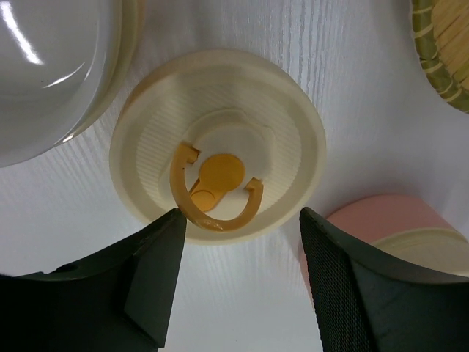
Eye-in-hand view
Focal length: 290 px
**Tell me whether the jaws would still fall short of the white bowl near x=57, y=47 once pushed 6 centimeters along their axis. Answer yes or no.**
no

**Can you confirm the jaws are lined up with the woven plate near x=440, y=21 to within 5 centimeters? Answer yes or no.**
no

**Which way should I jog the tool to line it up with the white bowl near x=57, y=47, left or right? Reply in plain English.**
My answer: left.

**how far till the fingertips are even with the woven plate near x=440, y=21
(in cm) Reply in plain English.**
5.4 centimeters ahead.

